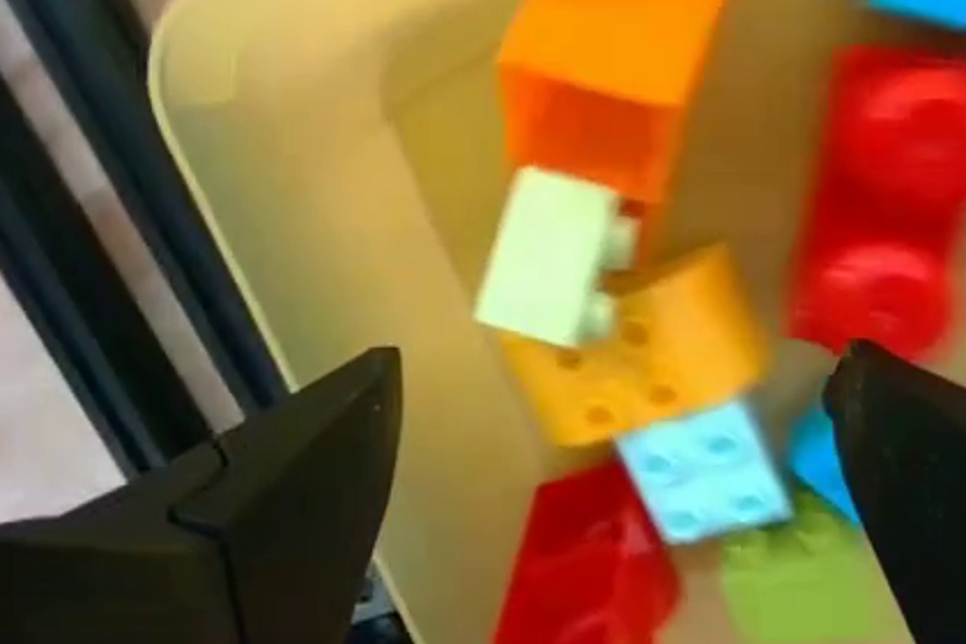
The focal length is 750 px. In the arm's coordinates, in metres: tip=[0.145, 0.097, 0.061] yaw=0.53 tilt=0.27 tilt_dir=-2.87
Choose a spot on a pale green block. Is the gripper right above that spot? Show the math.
Pale green block: at (566, 235)
Going straight down, the gripper lands at: (664, 250)
Error right in the image ~ -0.015 m
Error up in the image ~ 0.010 m
Image right, in the arm's axes = (cos(yaw), sin(yaw)) = (cos(0.53), sin(0.53)) = (0.863, 0.506)
Image up, in the arm's axes = (-sin(yaw), cos(yaw)) = (-0.506, 0.863)
Move = error right * image right + error up * image up = -0.015 * (0.863, 0.506) + 0.010 * (-0.506, 0.863) = (-0.018, 0.001) m
Target = tip + move = (0.145, 0.097) + (-0.018, 0.001) = (0.127, 0.098) m
Distance to move = sqrt((-0.018)**2 + 0.001**2) = 0.018 m
Lined up (within 0.02 m)? 0.018 < 0.02, so yes
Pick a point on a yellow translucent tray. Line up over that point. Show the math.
Yellow translucent tray: at (320, 67)
Going straight down, the gripper lands at: (664, 250)
Error right in the image ~ -0.093 m
Error up in the image ~ 0.039 m
Image right, in the arm's axes = (cos(yaw), sin(yaw)) = (cos(0.53), sin(0.53)) = (0.863, 0.506)
Image up, in the arm's axes = (-sin(yaw), cos(yaw)) = (-0.506, 0.863)
Move = error right * image right + error up * image up = -0.093 * (0.863, 0.506) + 0.039 * (-0.506, 0.863) = (-0.100, -0.013) m
Target = tip + move = (0.145, 0.097) + (-0.100, -0.013) = (0.045, 0.084) m
Distance to move = sqrt((-0.100)**2 + (-0.013)**2) = 0.101 m
Lined up before moving (within 0.02 m)? 0.101 >= 0.02, so no
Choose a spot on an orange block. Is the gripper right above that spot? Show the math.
Orange block: at (601, 56)
Going straight down, the gripper lands at: (664, 250)
Error right in the image ~ -0.008 m
Error up in the image ~ 0.044 m
Image right, in the arm's axes = (cos(yaw), sin(yaw)) = (cos(0.53), sin(0.53)) = (0.863, 0.506)
Image up, in the arm's axes = (-sin(yaw), cos(yaw)) = (-0.506, 0.863)
Move = error right * image right + error up * image up = -0.008 * (0.863, 0.506) + 0.044 * (-0.506, 0.863) = (-0.029, 0.034) m
Target = tip + move = (0.145, 0.097) + (-0.029, 0.034) = (0.116, 0.131) m
Distance to move = sqrt((-0.029)**2 + 0.034**2) = 0.045 m
Lined up (within 0.02 m)? 0.045 >= 0.02, so no
